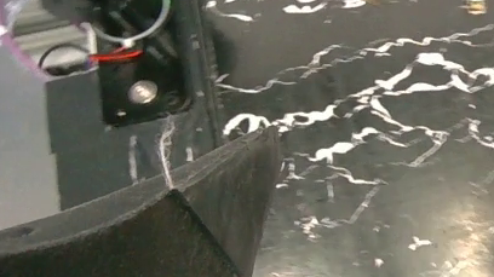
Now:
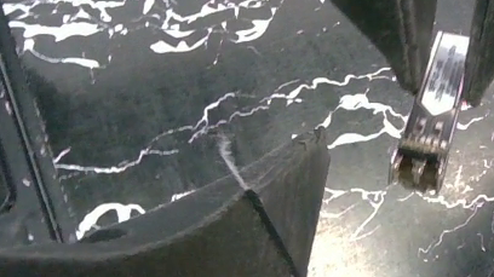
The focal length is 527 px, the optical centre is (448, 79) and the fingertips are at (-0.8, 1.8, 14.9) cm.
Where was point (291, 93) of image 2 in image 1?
[380, 48]
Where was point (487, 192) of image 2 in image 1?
out of view
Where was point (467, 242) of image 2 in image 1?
out of view
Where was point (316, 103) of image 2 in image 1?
[401, 57]
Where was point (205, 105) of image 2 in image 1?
[317, 52]
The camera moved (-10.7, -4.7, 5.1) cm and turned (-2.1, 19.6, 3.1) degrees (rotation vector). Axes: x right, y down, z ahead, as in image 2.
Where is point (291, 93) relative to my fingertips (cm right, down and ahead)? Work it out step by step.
Match in image 1: (380, 48)
Lens distortion: small
Without the rotation = (380, 48) rotated by (2.1, -19.6, -3.1) degrees = (177, 33)
Shift in x = 177 - 291 = -114 px
Pixels from centre = 177 - 448 = -271 px
Depth = (focal length * move right - pixels from centre * move ahead) / shift = (527 * (-10.7) - (-271) * 5.1) / (-114) = (-5638.9 - (-1382.1)) / (-114) = -4256.8 / (-114) = 37.3 cm
Right of the camera = (x - centre x) * depth / focal length = (291 - 448) * 37.3 / 527 = -11.1 cm
Down from the camera = (y - centre y) * depth / focal length = (93 - 79) * 37.3 / 527 = 1.0 cm
Offset = (right, down, depth) - fingertips = (-11.1, 1.0, 37.3) - (-0.8, 1.8, 14.9) = (-10.3, -0.8, 22.4) cm
If I closed now, would that point be between the fingertips? no
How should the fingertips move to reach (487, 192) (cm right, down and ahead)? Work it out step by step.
Match in image 1: out of view, so can't triangulate
Depth by eye ≈ 40.7 cm
Right of the camera = (x - centre x) * depth / focal length = (487 - 448) * 40.7 / 527 = 3.0 cm
Down from the camera = (y - centre y) * depth / focal length = (192 - 79) * 40.7 / 527 = 8.7 cm
Offset = (right, down, depth) - fingertips = (3.0, 8.7, 40.7) - (-0.8, 1.8, 14.9) = (3.8, 6.9, 25.8) cm
If I closed now, would that point be between the fingertips? no
